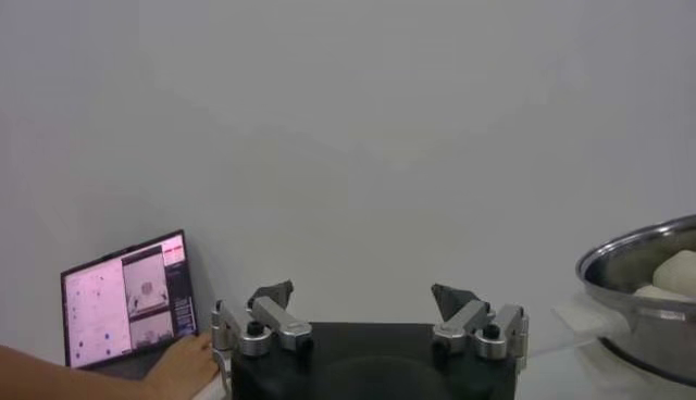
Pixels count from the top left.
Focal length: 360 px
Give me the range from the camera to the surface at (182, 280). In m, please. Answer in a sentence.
The camera sees the surface at (182, 280) at a depth of 0.763 metres.
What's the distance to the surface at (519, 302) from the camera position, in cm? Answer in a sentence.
In camera coordinates, the surface at (519, 302) has a depth of 67.4 centimetres.
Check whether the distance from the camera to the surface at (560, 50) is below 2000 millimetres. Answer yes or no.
Yes
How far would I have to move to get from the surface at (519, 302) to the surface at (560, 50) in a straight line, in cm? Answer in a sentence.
The distance from the surface at (519, 302) to the surface at (560, 50) is 46.5 centimetres.
